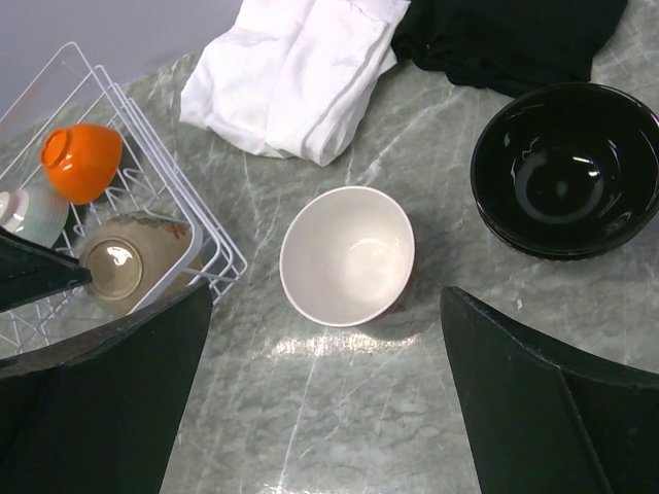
forward reach from the gripper tips to the dark glossy bowl at (566,162): 149 mm.
sideways move to the dark glossy bowl at (566,162): 168 mm to the right.
